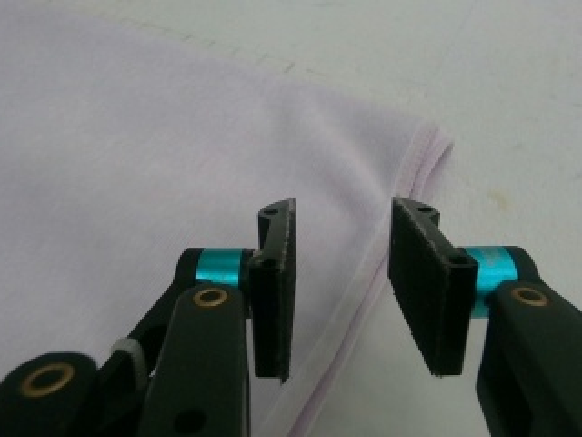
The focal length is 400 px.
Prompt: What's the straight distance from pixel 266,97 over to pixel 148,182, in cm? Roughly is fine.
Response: 8 cm

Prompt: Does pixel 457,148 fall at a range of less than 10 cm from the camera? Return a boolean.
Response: false

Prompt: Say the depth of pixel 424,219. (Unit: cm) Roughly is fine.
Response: 9 cm

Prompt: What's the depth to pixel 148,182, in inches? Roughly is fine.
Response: 7 in

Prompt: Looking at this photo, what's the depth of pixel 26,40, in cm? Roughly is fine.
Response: 27 cm

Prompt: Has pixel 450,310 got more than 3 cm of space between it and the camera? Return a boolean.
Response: true

